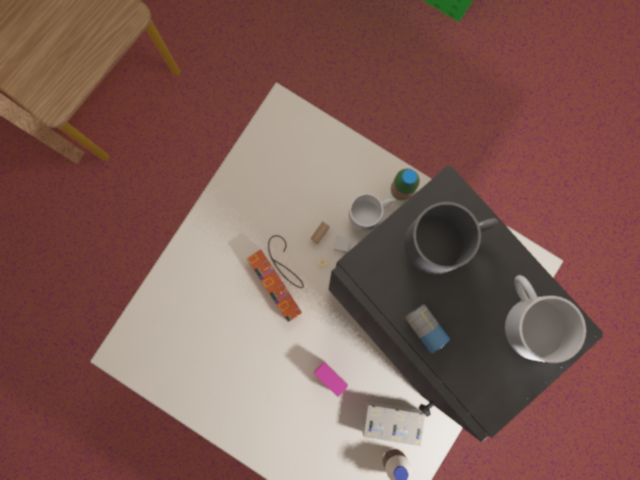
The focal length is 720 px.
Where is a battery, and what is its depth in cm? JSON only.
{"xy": [427, 328], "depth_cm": 98.8}
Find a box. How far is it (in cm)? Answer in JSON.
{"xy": [274, 285], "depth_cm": 160.0}
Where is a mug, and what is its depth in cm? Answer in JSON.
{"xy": [444, 238], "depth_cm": 103.1}
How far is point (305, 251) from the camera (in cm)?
165.2
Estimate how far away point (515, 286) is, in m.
1.00
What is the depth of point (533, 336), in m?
1.01
